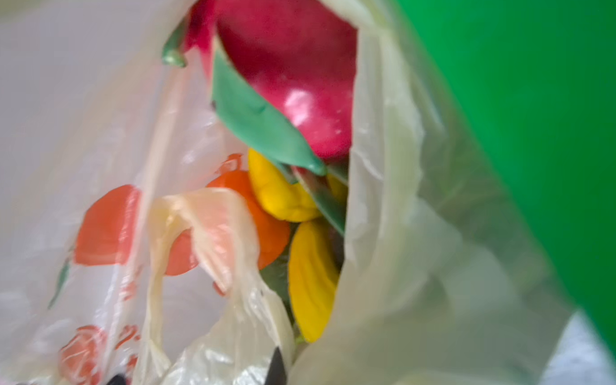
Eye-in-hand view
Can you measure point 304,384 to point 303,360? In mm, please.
8 mm.
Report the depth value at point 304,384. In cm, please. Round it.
8 cm.
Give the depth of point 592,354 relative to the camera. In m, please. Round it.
0.12 m.
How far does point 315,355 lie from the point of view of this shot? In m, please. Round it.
0.08 m.
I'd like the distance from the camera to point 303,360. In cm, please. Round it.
8 cm.
